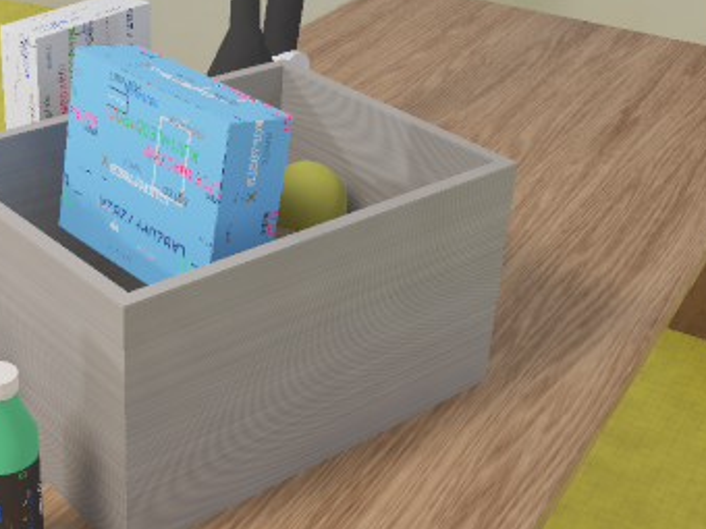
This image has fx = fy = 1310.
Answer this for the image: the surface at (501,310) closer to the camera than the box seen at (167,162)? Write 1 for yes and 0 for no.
0

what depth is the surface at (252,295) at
943 mm

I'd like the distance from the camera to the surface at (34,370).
989 mm

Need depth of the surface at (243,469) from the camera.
1019 mm

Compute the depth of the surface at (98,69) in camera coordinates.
1034 mm

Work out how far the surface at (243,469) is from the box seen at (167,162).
247 mm

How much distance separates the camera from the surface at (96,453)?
951 mm

